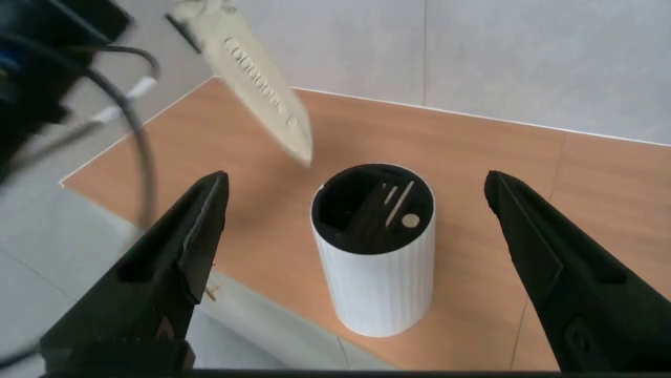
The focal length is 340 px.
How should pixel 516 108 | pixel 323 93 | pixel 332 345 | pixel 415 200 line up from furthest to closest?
1. pixel 323 93
2. pixel 516 108
3. pixel 332 345
4. pixel 415 200

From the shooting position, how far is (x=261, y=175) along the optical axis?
80.7cm

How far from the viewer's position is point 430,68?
768 mm

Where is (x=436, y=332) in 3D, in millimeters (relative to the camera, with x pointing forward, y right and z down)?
(474, 142, 200)

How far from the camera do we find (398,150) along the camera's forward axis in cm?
77.1

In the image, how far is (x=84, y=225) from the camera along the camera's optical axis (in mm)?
961

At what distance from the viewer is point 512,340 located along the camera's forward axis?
448mm

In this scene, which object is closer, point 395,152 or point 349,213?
point 349,213

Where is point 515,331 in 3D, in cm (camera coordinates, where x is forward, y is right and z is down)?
(45.4, 24.2, 19.1)

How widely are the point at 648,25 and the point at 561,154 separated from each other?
0.237 meters

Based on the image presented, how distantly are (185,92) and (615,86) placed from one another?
3.670 feet

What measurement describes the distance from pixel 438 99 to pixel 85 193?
3.083 ft

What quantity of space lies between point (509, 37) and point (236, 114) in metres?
0.756

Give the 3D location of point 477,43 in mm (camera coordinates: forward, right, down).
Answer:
(677, 285, -289)

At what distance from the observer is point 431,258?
41.6cm

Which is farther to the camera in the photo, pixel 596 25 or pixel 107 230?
pixel 107 230

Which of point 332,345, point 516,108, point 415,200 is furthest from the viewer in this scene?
point 516,108

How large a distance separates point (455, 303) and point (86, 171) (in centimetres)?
99.8

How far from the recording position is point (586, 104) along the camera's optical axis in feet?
2.145

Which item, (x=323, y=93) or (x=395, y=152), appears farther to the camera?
(x=323, y=93)

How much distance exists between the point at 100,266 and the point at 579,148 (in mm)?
1278

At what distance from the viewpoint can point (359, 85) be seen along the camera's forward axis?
0.904m

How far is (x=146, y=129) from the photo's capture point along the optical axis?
3.381ft
